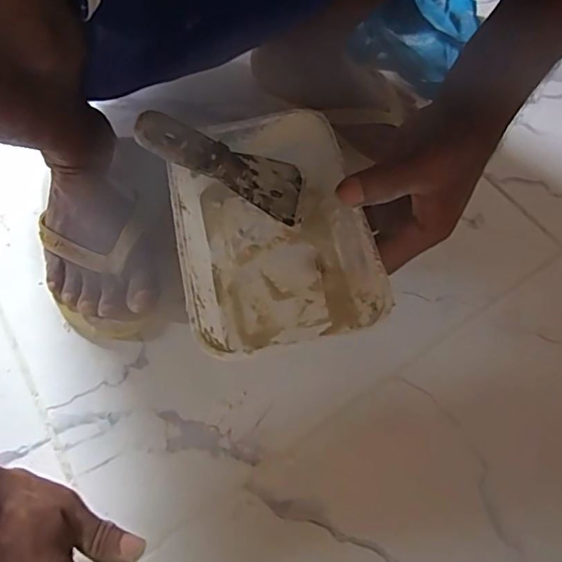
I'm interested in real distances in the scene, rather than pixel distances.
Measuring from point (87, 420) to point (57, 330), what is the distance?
3.51 inches

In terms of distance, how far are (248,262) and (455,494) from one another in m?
0.248

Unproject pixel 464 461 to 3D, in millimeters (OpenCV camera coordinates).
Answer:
(146, 142, 457)

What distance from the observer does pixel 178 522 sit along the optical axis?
430mm

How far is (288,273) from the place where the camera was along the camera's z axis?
0.376 metres

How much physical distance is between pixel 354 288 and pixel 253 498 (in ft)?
0.643

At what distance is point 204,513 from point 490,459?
0.760 ft

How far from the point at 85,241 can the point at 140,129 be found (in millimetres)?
184

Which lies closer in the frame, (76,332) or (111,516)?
(111,516)

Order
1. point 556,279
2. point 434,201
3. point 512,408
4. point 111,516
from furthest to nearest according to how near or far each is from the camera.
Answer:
point 556,279, point 512,408, point 111,516, point 434,201

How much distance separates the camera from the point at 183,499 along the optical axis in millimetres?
436

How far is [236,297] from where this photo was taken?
1.216 ft

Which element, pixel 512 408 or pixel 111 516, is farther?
pixel 512 408

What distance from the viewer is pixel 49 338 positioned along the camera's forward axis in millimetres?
486

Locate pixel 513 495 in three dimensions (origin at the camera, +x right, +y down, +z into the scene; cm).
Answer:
(18.1, 16.4, 45.0)

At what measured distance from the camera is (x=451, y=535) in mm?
435

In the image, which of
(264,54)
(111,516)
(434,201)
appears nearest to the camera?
(434,201)

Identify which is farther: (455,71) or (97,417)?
(97,417)

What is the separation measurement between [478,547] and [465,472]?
5.1 cm

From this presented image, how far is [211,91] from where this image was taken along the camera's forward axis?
0.611 m

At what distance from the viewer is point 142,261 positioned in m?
0.485

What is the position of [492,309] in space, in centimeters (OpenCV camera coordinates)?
(19.4, 2.3, 51.1)

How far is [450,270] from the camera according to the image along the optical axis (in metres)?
0.532
